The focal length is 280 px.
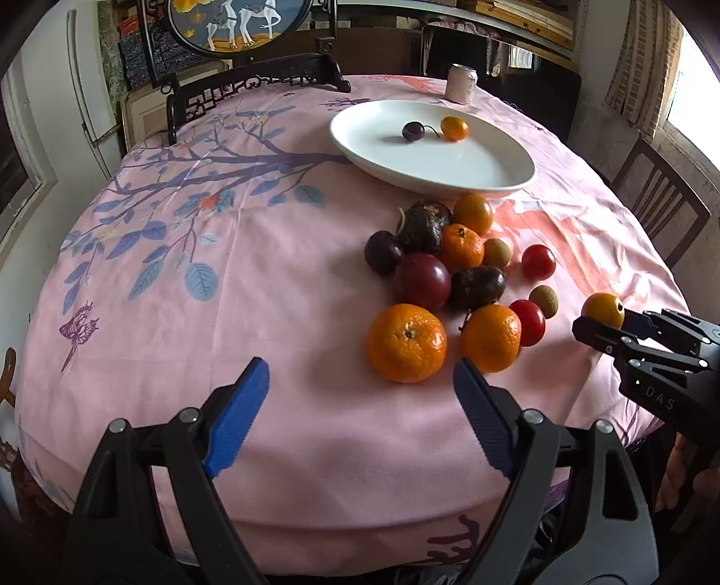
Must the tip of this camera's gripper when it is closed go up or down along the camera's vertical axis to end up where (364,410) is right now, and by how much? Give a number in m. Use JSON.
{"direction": "down", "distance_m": 0.034}

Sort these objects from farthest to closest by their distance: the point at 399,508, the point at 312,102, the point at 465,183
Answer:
the point at 312,102 > the point at 465,183 > the point at 399,508

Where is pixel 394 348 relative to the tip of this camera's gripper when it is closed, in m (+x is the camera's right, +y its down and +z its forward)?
(0.018, -0.003, 0.005)

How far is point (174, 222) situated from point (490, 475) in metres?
0.340

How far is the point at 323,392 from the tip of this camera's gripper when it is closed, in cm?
3.8

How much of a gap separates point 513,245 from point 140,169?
54.4cm

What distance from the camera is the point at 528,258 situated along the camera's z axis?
0.194m

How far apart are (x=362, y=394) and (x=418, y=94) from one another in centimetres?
60.9

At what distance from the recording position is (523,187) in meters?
0.226

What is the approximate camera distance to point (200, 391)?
0.142 metres

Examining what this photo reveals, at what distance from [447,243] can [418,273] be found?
0.147 feet

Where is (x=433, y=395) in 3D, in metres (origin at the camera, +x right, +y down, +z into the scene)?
(0.042, 0.064, 0.147)

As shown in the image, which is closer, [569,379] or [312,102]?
[569,379]

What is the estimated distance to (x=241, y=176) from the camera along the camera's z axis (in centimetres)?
27.9

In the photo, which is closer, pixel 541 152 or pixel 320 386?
pixel 320 386

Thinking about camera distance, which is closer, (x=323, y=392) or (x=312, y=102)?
(x=323, y=392)

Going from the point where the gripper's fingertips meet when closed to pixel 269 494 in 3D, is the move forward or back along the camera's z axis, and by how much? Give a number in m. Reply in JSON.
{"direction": "back", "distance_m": 0.021}

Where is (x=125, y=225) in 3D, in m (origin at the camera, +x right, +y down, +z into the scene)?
(-0.283, -0.073, 0.238)

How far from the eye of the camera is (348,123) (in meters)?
0.311

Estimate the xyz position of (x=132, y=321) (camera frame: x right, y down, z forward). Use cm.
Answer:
(-18.4, 2.8, 16.6)

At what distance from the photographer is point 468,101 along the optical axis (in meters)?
0.478

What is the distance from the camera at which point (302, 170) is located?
0.281 metres

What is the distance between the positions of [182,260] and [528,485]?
261 millimetres

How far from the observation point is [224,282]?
0.630 feet

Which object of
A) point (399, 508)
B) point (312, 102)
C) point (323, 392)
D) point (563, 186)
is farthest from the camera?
point (312, 102)

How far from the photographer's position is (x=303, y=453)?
12.5cm
